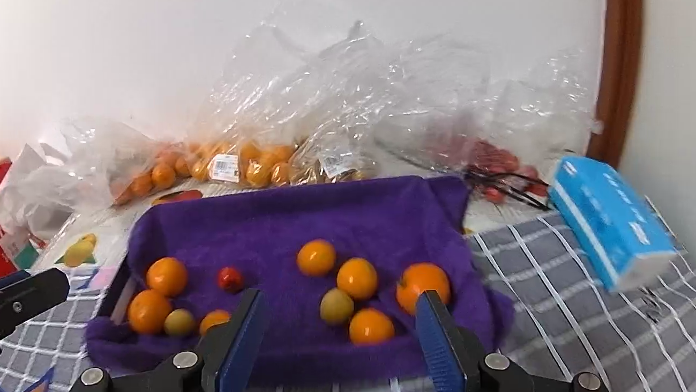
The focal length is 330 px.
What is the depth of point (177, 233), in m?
0.355
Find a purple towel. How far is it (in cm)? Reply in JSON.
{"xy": [291, 216], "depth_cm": 37.1}
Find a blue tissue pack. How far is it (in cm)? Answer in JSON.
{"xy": [613, 216], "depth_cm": 23.4}
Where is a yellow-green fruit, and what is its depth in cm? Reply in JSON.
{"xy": [335, 304], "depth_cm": 25.0}
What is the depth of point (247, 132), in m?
0.440
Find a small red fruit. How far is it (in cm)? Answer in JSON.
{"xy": [231, 278], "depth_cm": 28.1}
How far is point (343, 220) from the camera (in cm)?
36.3
